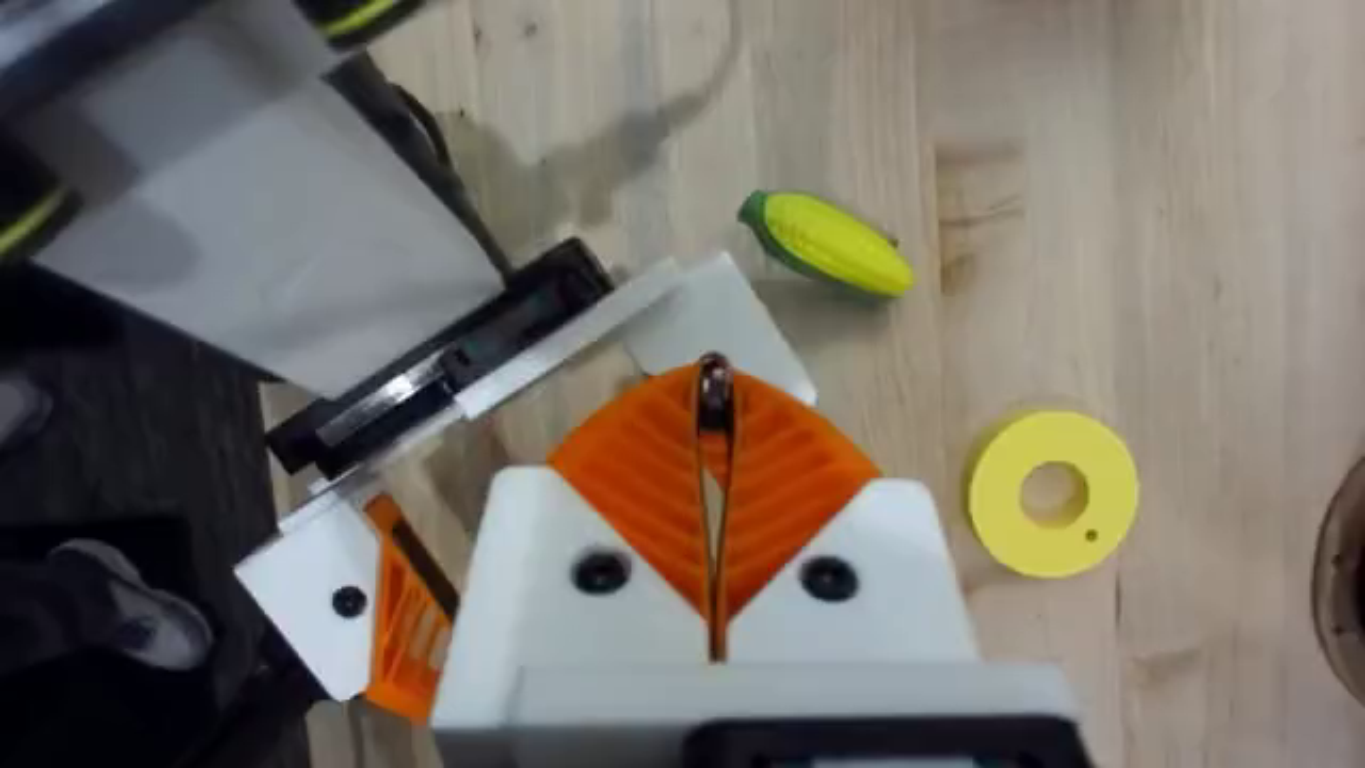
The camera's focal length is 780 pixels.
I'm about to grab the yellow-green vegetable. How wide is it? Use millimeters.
35
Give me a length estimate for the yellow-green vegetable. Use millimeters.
93
